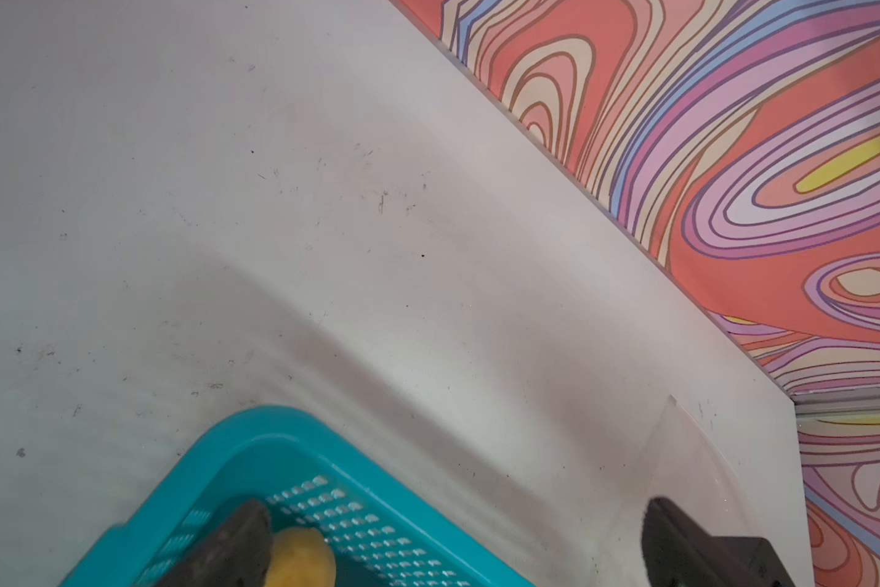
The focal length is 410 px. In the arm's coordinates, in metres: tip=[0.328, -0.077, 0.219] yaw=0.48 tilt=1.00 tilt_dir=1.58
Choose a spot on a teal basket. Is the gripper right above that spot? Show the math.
Teal basket: at (273, 455)
Where the gripper would land: (272, 495)
Error right in the image ≈ -0.010 m
Error up in the image ≈ 0.018 m
Image right, in the arm's axes = (cos(yaw), sin(yaw)) = (cos(0.48), sin(0.48)) = (0.887, 0.462)
Image up, in the arm's axes = (-sin(yaw), cos(yaw)) = (-0.462, 0.887)
Move = error right × image right + error up × image up = -0.010 × (0.887, 0.462) + 0.018 × (-0.462, 0.887) = (-0.017, 0.011) m
Target = tip + move = (0.328, -0.077) + (-0.017, 0.011) = (0.311, -0.066) m
Distance to move = √((-0.017)² + 0.011²) = 0.02025 m
Lined up (within 0.02 m)? 0.02025 ≥ 0.02, so no
